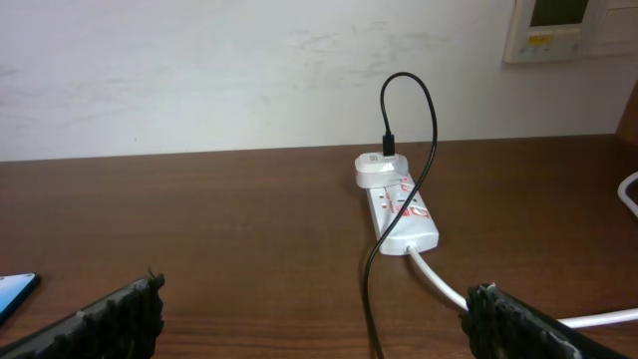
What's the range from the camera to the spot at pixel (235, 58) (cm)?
55.4
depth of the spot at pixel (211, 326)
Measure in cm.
28.8
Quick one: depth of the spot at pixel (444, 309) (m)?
0.289
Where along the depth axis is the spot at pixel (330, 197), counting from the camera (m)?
0.464
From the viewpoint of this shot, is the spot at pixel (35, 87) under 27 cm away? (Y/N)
N
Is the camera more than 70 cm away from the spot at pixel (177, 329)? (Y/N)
N
